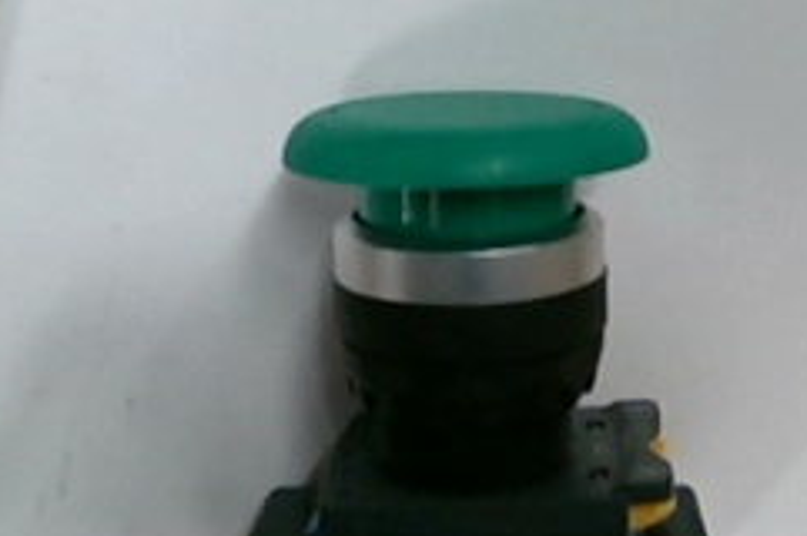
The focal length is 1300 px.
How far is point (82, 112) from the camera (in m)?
0.147
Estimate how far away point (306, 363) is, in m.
0.156
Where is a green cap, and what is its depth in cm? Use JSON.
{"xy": [473, 169], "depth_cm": 13.2}
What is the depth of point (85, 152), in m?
0.147
